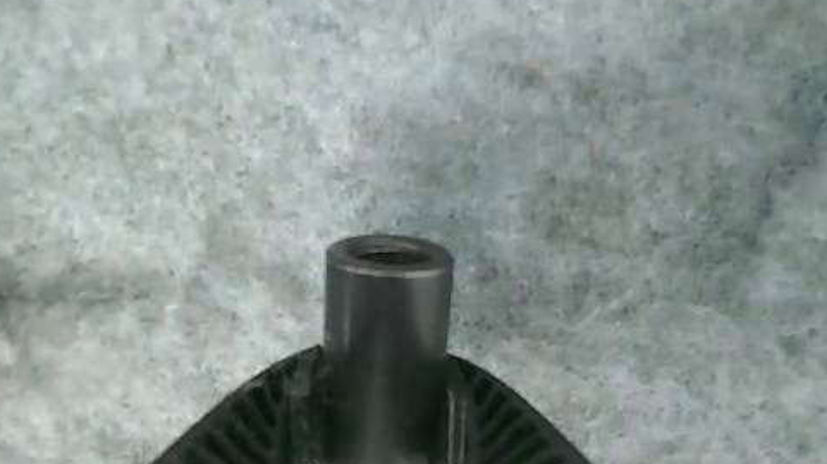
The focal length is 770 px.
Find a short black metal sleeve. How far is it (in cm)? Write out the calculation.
Position in the image: (385, 311)
Edge pixels: (324, 361), (448, 369)
Span in pixels = sqrt((448 - 324)^2 + (369 - 361)^2) = 124 px
True span: about 1.8 cm
Depth = focal length * true span / span in pixels = 770 * 1.8 / 124 = 11.2 cm
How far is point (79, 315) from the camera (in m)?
0.143
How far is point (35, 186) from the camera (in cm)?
13.8
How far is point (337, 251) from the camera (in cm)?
11.4
